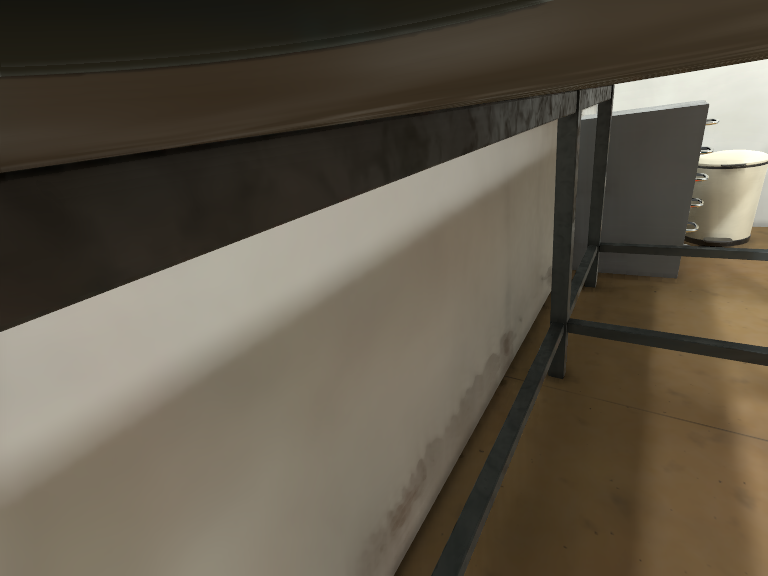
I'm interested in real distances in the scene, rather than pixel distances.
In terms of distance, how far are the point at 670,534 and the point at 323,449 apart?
2.114 ft

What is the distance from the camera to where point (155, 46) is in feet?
0.335

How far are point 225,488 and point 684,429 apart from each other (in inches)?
37.83

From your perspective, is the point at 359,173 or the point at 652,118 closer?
the point at 359,173

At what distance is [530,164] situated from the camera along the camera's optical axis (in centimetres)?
105.1

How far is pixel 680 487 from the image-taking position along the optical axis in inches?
28.09

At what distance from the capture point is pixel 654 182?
1.361 metres

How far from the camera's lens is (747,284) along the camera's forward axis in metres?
1.334

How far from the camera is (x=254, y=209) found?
0.169 m

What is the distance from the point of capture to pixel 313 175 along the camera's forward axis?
0.644 ft

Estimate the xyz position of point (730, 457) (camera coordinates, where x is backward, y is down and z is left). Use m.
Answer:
(-0.753, 0.345, -0.705)

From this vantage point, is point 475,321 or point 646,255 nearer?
point 475,321

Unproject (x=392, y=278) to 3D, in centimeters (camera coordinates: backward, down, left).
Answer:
(-53.5, -1.4, -1.2)

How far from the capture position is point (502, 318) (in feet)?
3.290

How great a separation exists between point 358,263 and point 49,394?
1.018ft

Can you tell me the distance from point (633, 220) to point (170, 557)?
169.2cm

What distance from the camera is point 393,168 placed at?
0.838ft

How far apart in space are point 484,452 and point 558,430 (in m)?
0.188

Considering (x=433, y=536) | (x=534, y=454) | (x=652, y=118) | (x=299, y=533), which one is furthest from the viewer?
(x=652, y=118)

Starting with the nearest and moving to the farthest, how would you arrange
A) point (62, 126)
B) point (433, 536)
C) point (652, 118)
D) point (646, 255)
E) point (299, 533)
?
1. point (62, 126)
2. point (299, 533)
3. point (433, 536)
4. point (652, 118)
5. point (646, 255)

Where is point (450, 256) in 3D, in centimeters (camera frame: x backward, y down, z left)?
(-68.7, -5.8, -12.3)

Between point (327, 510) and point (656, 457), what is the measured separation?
2.348 feet
